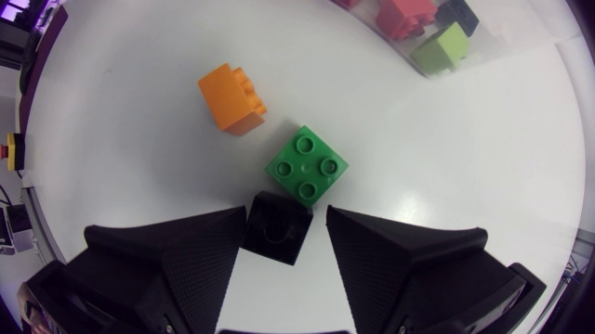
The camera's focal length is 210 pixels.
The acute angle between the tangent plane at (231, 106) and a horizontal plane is 2°.
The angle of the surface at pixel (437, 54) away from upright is 1°.
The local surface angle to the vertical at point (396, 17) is 1°.
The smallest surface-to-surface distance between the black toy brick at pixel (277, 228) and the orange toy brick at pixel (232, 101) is 33 mm.
